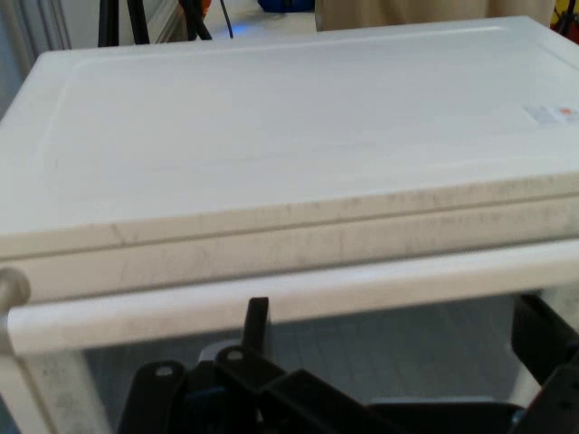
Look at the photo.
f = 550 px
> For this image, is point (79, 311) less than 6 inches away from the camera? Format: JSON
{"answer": false}
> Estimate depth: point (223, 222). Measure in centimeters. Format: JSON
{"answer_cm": 27.3}
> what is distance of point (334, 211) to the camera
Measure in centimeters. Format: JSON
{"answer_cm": 28.0}
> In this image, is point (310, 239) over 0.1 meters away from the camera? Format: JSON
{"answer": true}
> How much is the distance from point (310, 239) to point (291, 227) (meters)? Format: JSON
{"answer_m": 0.013}
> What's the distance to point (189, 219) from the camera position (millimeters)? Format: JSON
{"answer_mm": 270}
